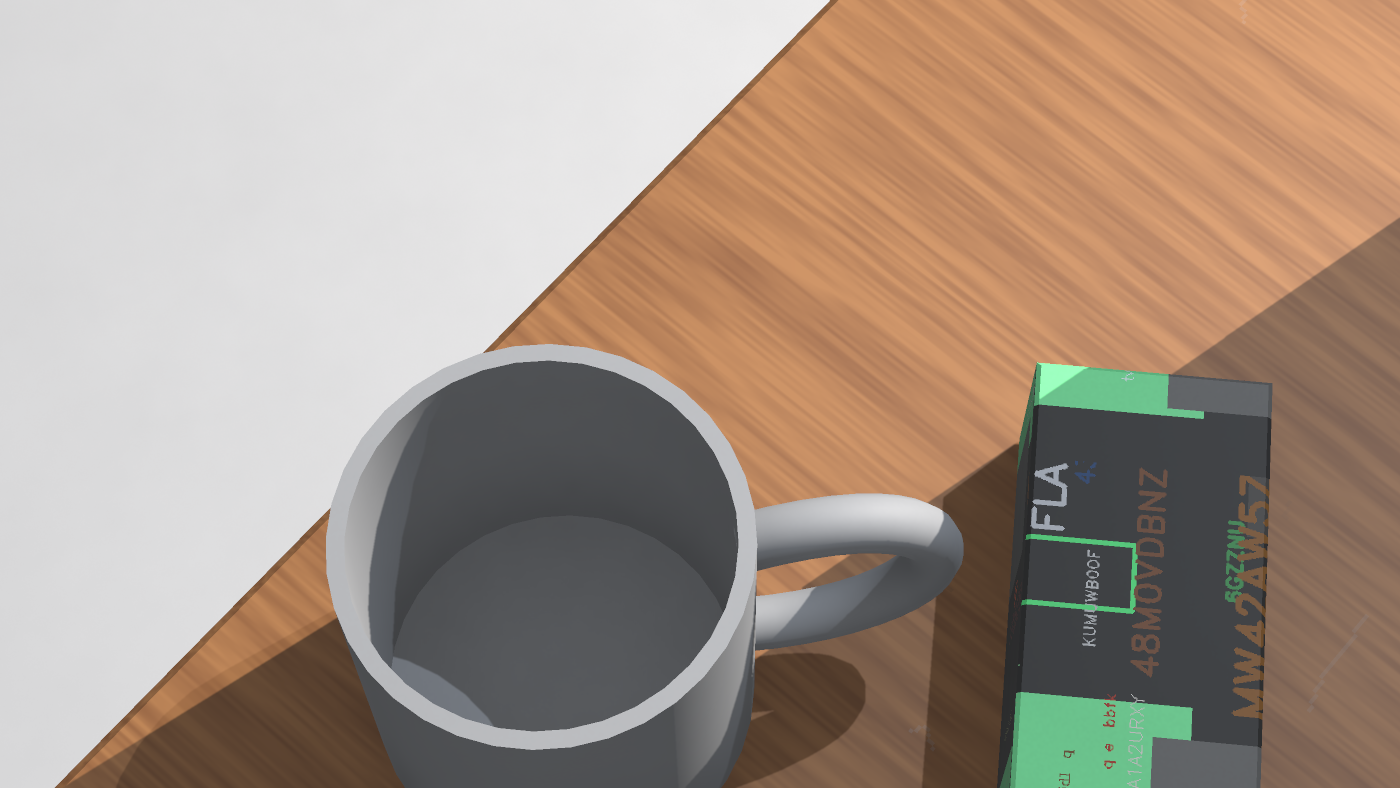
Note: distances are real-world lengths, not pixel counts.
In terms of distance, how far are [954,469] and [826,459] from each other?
0.080 ft

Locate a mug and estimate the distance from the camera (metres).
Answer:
[585, 575], 0.570 metres

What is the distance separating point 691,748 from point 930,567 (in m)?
0.051

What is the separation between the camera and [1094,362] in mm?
590

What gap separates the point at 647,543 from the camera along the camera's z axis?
1.878 feet

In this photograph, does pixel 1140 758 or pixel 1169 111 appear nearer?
pixel 1140 758

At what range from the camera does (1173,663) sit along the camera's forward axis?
0.527m

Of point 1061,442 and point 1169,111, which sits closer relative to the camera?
point 1061,442

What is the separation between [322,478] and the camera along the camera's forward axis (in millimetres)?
1546

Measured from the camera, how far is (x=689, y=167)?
0.608m

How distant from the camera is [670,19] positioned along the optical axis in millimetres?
1647

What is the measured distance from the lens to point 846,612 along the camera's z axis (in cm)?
54.5

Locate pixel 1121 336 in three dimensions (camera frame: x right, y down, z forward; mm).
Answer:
(81, -11, 592)

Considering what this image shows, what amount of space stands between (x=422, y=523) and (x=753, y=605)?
7.2 centimetres

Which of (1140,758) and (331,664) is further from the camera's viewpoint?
(331,664)

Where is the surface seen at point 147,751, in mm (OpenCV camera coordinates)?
(-101, 65, 562)

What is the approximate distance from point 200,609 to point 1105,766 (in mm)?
1049

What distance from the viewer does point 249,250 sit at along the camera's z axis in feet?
5.237
